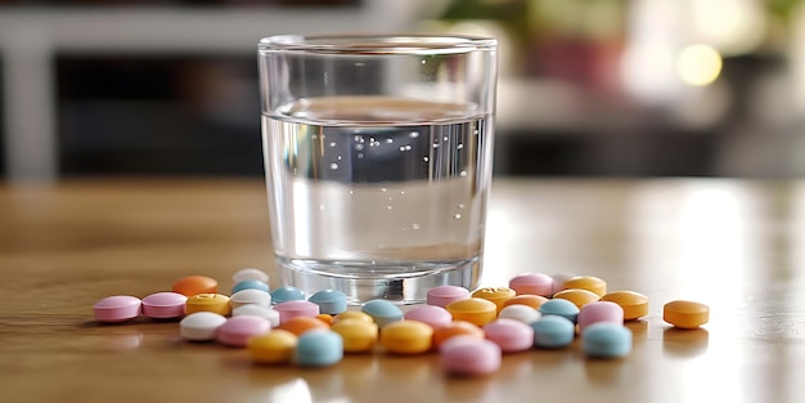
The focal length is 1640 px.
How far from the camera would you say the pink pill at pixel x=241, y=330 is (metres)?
0.535

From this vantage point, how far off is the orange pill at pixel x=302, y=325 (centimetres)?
53.8

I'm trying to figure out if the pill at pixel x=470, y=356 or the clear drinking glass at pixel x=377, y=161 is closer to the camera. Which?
pill

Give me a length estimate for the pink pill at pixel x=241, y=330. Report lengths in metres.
0.019

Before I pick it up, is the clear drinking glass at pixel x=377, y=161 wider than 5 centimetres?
Yes

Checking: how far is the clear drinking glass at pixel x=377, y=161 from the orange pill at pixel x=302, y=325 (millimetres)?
84

